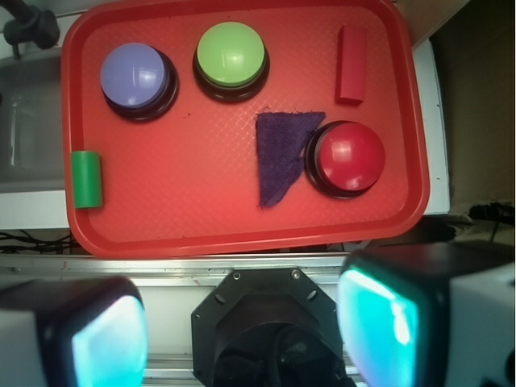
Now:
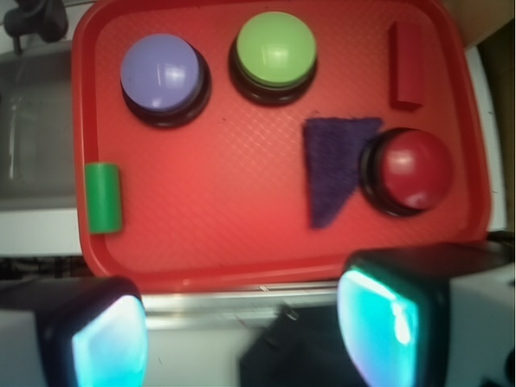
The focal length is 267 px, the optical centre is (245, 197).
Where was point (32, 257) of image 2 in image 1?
[30, 231]
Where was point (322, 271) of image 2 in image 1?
[269, 243]
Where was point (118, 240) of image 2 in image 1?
[100, 216]
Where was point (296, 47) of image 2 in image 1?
[246, 53]
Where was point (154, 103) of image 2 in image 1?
[129, 101]
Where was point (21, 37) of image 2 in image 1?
[19, 44]
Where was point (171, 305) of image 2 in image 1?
[142, 271]
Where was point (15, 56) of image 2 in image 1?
[15, 61]
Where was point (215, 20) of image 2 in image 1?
[183, 28]
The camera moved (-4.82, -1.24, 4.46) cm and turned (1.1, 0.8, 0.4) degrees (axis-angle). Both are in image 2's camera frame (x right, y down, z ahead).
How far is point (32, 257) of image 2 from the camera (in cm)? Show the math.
In image 1: (30, 231)
Lens distortion: too large to triangulate
Depth by eye ≈ 26.4 cm
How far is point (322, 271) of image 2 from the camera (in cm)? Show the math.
In image 1: (269, 243)
Lens distortion: small
With the camera's turn undone = (269, 243) rotated by (-1.1, -0.8, -0.4) degrees = (266, 248)
Parallax in x = 266 - 322 = -56 px
Pixels from centre = 266 - 245 = 21 px
Depth = (focal length · move right - pixels from centre · move ahead) / parallax = (267 · (-4.82) - 21 · 4.46) / (-56) = (-1286.94 - 93.66) / (-56) = -1380.6 / (-56) = 24.7 cm
